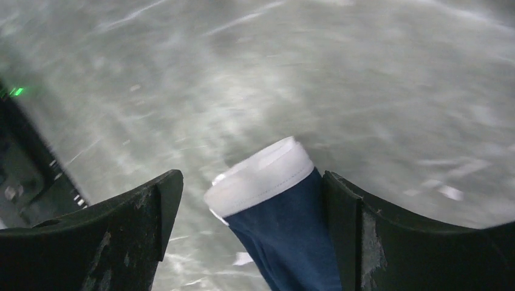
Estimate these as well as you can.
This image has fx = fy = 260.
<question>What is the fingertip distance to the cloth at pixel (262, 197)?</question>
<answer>The fingertips are 1.4 centimetres from the cloth at pixel (262, 197).</answer>
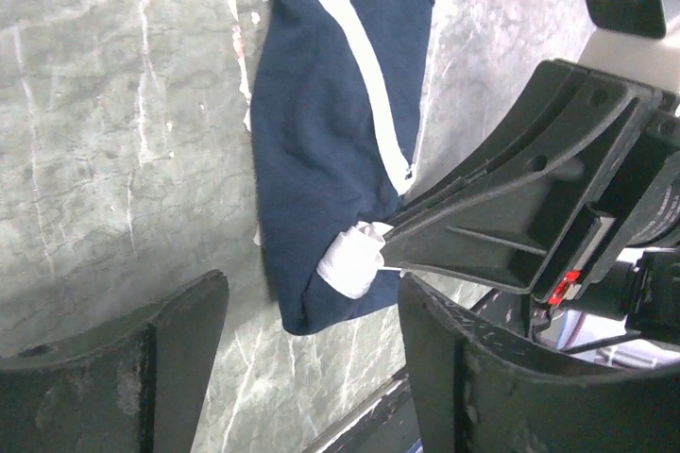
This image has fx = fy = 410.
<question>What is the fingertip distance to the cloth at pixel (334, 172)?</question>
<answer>The fingertips are 4.5 centimetres from the cloth at pixel (334, 172).</answer>
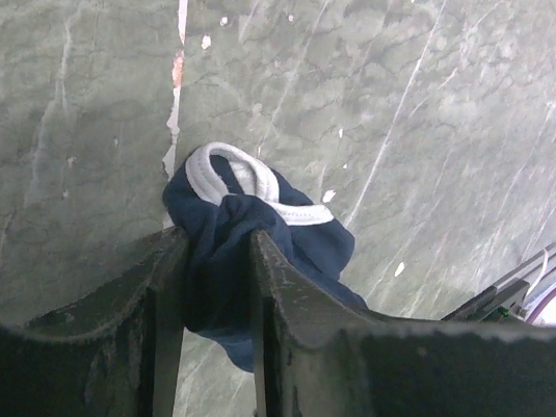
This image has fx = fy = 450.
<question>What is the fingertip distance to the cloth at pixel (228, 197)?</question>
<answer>The fingertips are 1.3 centimetres from the cloth at pixel (228, 197).</answer>
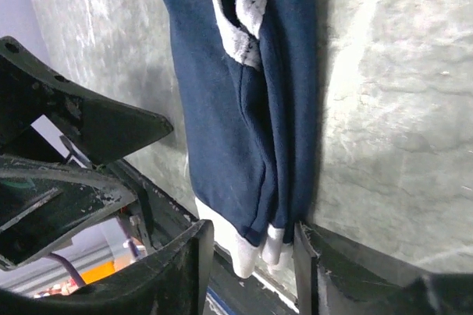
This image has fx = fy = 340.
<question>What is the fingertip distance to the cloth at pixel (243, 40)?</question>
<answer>The fingertips are 7.6 centimetres from the cloth at pixel (243, 40).</answer>
